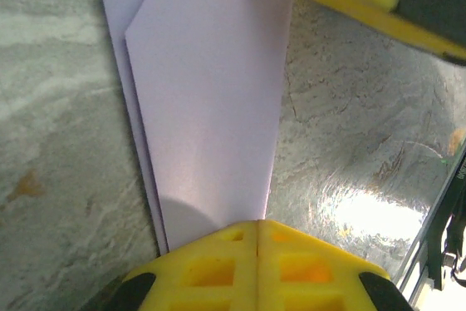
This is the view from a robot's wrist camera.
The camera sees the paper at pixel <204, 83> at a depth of 7.8 centimetres.
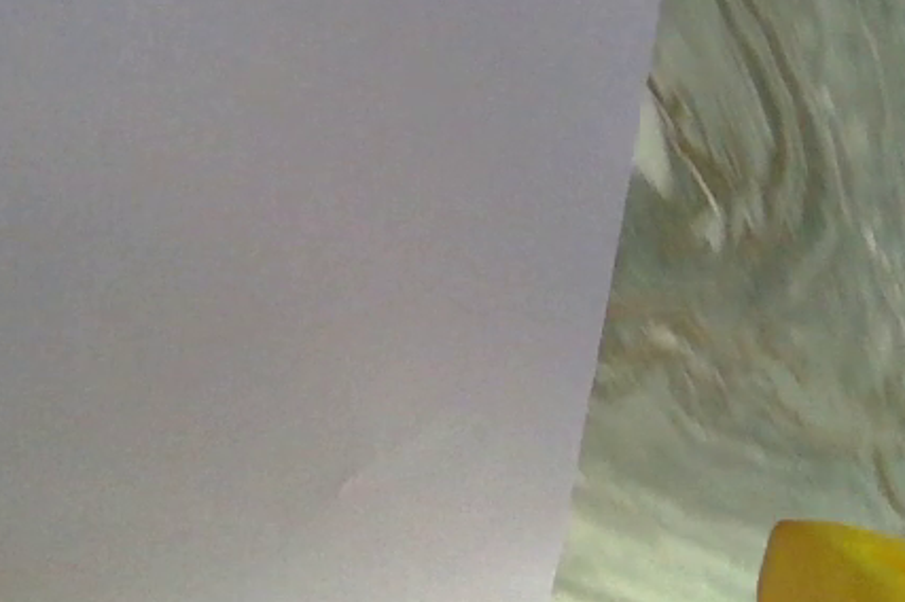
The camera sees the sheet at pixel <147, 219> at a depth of 10.2 centimetres.
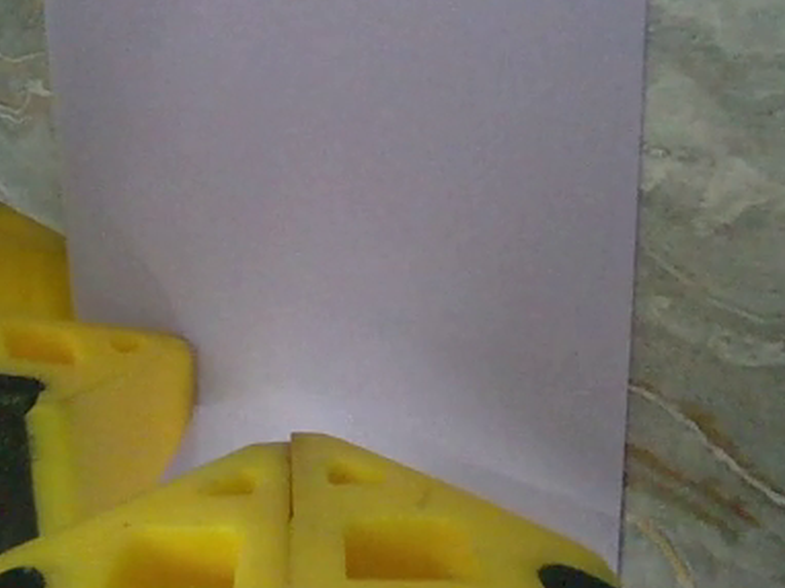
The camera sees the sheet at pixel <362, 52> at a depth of 10.7 centimetres.
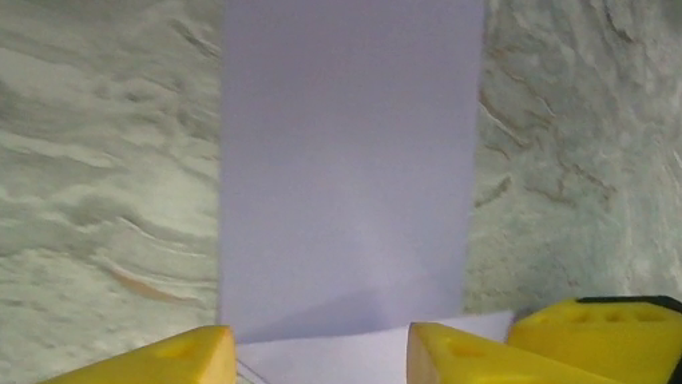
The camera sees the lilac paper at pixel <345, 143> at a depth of 15.2 centimetres.
